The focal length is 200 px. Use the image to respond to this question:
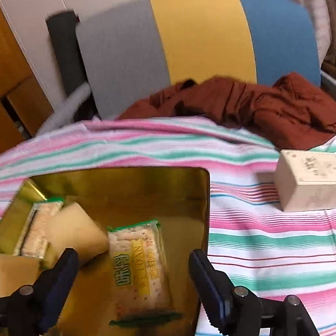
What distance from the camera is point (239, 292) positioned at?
0.07 m

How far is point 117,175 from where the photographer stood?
0.23 metres

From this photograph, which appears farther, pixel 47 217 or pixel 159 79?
pixel 159 79

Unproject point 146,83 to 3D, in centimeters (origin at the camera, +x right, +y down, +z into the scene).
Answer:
(-8.0, -37.9, 80.6)

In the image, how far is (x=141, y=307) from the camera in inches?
5.21

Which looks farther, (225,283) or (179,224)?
(179,224)

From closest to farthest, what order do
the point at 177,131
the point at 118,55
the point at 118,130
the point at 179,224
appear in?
the point at 179,224 → the point at 177,131 → the point at 118,130 → the point at 118,55

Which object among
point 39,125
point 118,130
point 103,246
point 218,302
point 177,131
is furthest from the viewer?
point 39,125

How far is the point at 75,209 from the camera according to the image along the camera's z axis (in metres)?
0.21

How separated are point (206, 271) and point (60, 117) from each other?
2.321ft

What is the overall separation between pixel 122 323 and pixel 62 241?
0.356 ft

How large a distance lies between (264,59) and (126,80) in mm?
617

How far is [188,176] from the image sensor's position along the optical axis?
20.4cm

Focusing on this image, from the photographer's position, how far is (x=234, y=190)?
235 millimetres

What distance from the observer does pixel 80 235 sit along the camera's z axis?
180 mm

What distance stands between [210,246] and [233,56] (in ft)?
2.58

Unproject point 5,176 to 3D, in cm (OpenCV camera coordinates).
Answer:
(-41.9, 0.4, 38.2)

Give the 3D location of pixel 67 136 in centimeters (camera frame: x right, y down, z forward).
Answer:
(-23.5, -8.3, 41.8)

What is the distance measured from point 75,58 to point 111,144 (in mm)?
801

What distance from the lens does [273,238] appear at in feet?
0.58

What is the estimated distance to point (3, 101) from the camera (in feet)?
2.49

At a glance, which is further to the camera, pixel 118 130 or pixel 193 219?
pixel 118 130

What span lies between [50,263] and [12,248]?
85 millimetres
